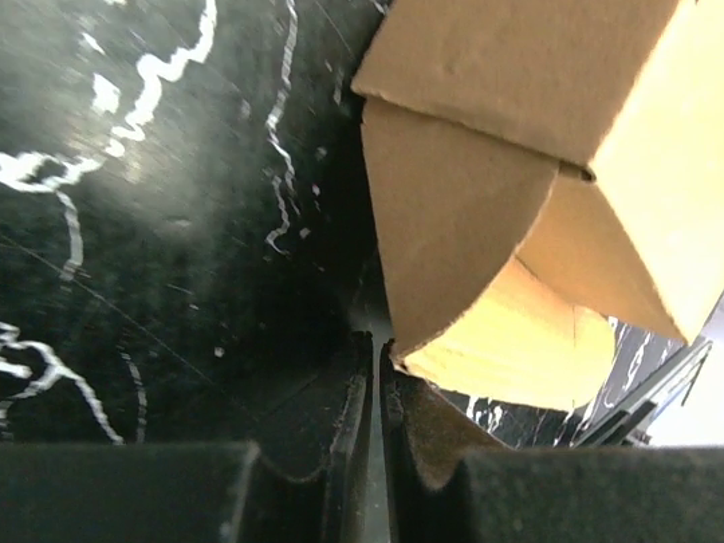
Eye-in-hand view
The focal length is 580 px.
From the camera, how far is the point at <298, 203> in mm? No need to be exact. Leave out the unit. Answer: 116
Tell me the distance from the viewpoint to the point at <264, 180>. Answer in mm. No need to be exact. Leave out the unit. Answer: 108
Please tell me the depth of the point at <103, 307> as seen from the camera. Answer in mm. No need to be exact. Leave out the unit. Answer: 95
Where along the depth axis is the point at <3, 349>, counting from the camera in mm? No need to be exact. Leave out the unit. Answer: 86
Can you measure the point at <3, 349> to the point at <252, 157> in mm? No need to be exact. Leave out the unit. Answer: 49
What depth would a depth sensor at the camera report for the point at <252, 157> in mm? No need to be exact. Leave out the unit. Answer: 104
